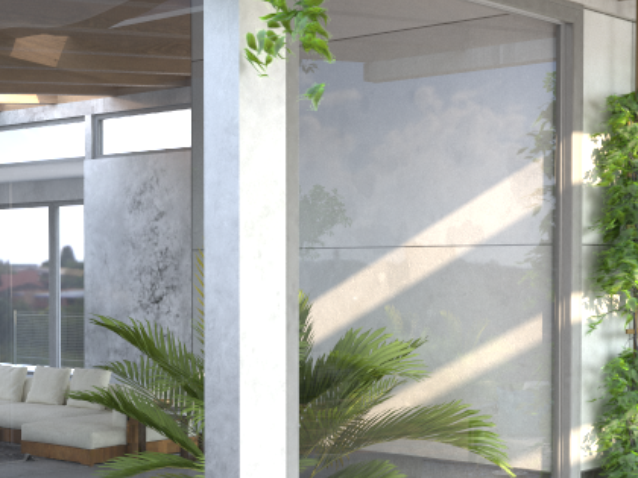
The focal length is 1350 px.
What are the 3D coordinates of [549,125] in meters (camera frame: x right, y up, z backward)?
(0.92, 0.45, -5.44)

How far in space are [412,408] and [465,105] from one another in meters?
1.14

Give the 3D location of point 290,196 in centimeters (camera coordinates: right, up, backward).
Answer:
(-9, 13, -420)

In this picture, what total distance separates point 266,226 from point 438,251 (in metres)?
0.97

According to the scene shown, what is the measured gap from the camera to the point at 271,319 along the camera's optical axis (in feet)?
13.5

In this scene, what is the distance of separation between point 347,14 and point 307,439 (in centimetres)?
140

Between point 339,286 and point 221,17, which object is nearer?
point 221,17

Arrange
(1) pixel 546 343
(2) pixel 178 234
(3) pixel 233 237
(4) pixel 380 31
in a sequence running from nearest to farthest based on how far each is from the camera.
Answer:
(3) pixel 233 237 < (2) pixel 178 234 < (4) pixel 380 31 < (1) pixel 546 343

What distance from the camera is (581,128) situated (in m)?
5.55

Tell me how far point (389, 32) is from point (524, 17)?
0.87 m

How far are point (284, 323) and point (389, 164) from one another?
2.62 feet

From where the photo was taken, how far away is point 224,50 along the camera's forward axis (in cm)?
406

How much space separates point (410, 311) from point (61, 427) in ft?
4.25

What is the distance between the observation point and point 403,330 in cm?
470

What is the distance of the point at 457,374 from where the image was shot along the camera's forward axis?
16.2 ft

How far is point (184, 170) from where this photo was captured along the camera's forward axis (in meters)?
4.30

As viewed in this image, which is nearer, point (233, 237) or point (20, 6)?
point (233, 237)

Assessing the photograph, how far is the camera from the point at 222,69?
4.06 metres

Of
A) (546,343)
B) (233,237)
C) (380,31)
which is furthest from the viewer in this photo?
(546,343)

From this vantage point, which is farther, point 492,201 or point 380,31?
point 492,201

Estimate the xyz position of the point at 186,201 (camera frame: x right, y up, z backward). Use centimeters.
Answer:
(-42, 12, -429)

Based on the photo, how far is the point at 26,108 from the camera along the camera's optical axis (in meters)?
4.84

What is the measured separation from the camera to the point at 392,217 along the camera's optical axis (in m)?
4.66
